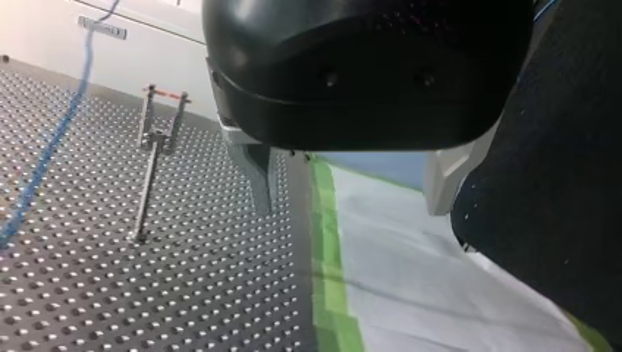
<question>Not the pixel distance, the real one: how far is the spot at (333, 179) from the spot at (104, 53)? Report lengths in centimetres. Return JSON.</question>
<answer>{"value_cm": 78.6}</answer>
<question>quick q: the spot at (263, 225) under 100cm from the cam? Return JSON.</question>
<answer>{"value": true}</answer>
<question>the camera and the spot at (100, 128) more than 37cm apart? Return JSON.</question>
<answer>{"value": true}</answer>
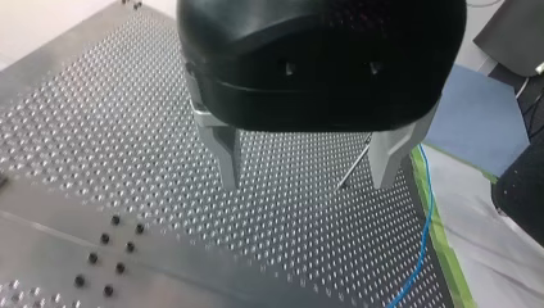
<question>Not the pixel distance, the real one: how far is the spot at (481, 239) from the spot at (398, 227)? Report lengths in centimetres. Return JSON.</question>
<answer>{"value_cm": 26.2}</answer>
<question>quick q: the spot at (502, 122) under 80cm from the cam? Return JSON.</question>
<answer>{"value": false}</answer>
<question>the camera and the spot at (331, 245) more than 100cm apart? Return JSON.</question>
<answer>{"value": false}</answer>
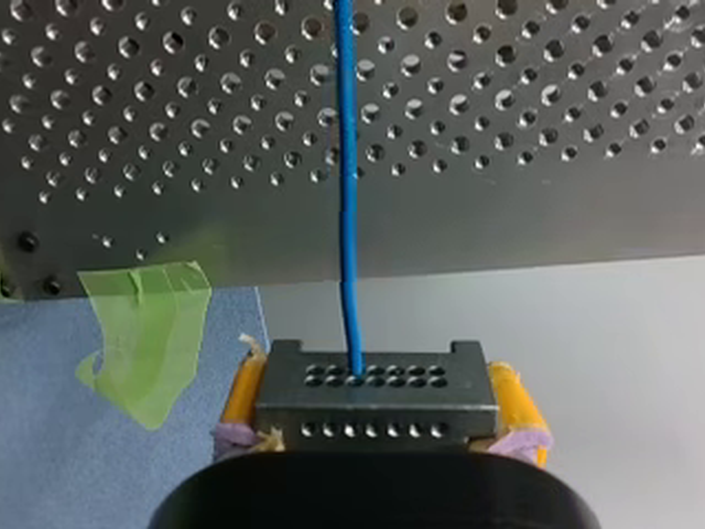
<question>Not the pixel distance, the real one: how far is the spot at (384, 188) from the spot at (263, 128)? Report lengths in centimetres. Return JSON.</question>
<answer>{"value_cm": 6.5}</answer>
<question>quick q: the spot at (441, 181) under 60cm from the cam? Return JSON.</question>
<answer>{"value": true}</answer>
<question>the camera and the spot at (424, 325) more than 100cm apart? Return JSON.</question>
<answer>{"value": false}</answer>
